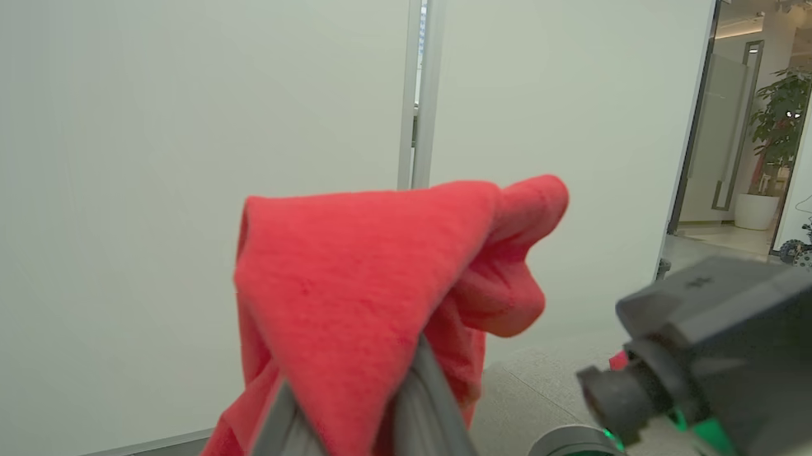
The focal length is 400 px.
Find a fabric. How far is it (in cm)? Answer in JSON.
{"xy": [368, 290], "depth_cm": 7.9}
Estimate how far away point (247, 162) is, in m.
0.740
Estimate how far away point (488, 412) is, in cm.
64.2
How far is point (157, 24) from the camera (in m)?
0.627
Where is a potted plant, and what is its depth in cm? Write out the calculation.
Position in the image: (780, 133)
Endpoints: (752, 229), (788, 68)
Apparent size = √((788 − 752)² + (229 − 68)²) = 165 px
True size ≈ 154.7 cm
Depth = focal length × true size / apparent size = 400 × 154.7 / 165 = 375.0 cm
